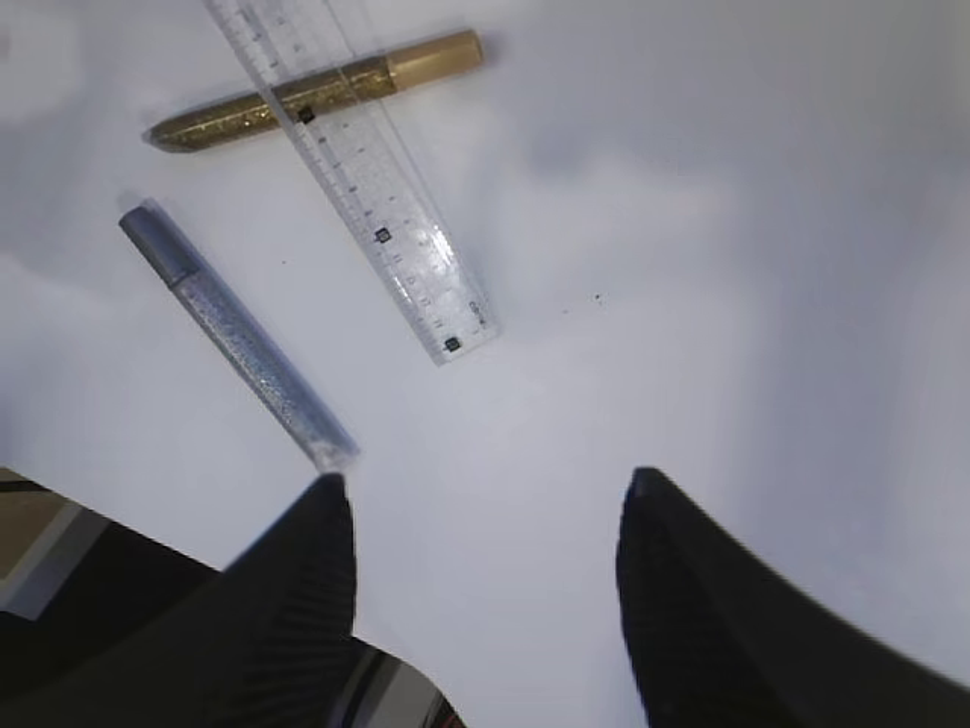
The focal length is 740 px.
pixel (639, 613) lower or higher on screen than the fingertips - lower
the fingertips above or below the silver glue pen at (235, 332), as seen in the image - below
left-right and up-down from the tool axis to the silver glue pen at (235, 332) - 9.4 cm to the left; 4.8 cm down
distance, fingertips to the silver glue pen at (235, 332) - 20.3 cm
